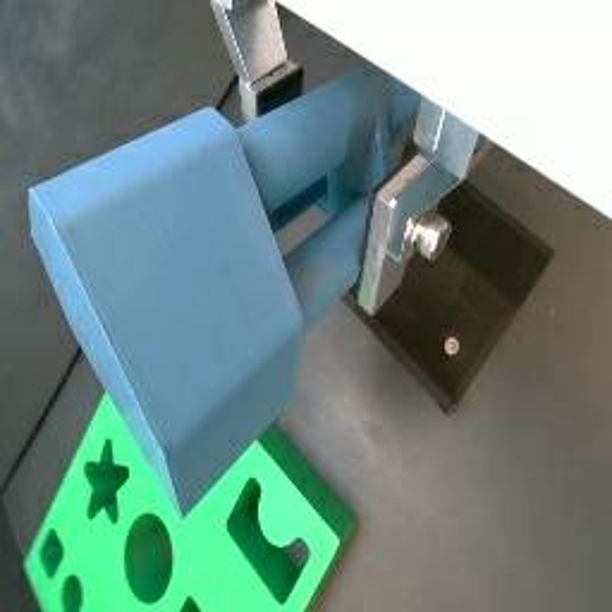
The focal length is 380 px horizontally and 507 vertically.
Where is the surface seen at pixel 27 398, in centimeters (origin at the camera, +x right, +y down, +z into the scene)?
(-31.8, 7.9, 43.4)

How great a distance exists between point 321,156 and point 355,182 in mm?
33

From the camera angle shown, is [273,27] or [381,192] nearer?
[381,192]

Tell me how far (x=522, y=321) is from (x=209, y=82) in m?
0.344

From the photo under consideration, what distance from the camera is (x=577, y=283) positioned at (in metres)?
0.265

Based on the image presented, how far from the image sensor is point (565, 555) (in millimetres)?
246

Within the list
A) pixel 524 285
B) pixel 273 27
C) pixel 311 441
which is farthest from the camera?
pixel 311 441

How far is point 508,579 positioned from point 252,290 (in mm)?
266

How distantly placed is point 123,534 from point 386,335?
0.259 m

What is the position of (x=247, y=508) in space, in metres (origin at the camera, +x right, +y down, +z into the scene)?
(-0.043, 0.126, 0.315)

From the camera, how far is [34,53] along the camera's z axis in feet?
1.152

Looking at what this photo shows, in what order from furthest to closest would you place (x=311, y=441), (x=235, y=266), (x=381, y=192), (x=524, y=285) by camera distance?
(x=311, y=441)
(x=524, y=285)
(x=381, y=192)
(x=235, y=266)

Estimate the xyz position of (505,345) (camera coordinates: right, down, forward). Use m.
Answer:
(0.154, 0.021, 0.276)

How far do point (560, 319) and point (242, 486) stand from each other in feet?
0.823

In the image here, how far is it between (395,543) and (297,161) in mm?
251

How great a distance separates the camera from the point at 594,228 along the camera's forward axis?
26.6cm

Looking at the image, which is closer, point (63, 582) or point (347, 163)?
point (347, 163)

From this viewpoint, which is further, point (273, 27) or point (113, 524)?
point (113, 524)

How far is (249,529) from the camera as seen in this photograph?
30.5cm

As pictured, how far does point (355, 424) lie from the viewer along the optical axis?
0.310 meters

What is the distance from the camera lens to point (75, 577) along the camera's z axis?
1.135 ft

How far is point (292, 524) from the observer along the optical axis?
10.53 inches

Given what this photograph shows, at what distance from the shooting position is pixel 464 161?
4.30 inches
